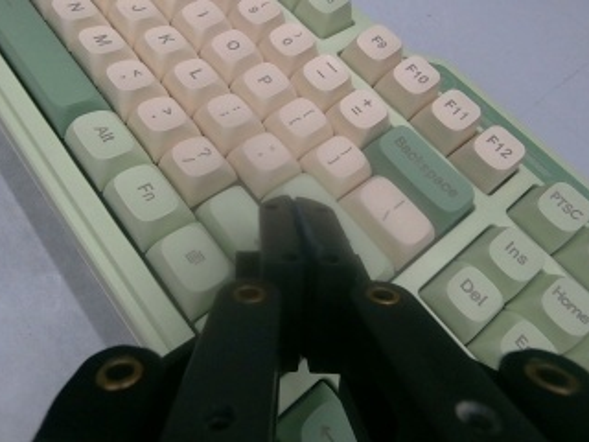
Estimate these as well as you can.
> Determine whether the spot at (588,301) or the spot at (540,23) is closer to the camera.
the spot at (588,301)
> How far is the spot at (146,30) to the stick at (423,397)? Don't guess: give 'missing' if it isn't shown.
missing
> Tell me if the keyboard at (238,120) is beyond 9.9 cm from the camera. True or false? Don't guess: give 'missing' if it isn't shown.
true
